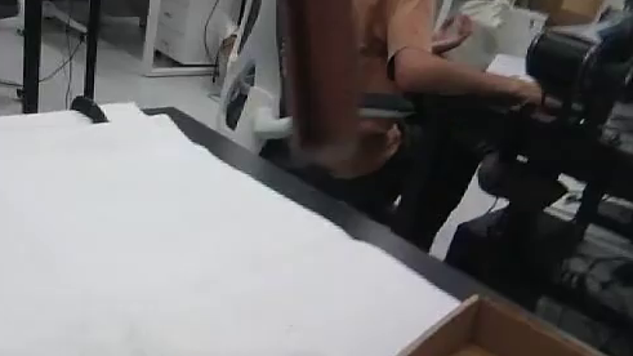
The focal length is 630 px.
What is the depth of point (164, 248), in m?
0.570
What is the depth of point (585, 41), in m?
0.982
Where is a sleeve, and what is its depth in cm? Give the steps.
Position in the image: (409, 17)
Edges: (384, 10), (433, 14)
Size in pixels = √((433 - 384)² + (14 - 10)²) = 49 px
Actual size ≈ 10.9 cm
Distance = focal length × actual size / size in pixels = 630 × 10.9 / 49 = 140.1 cm
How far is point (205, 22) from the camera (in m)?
3.602
